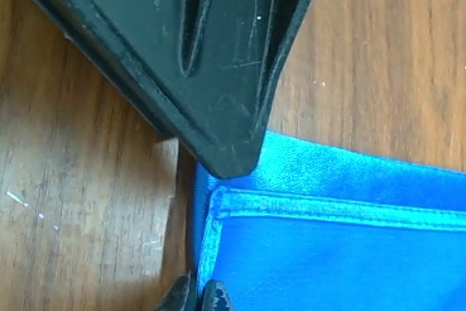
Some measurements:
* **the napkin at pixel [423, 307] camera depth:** 18.5cm
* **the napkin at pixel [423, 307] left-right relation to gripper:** right
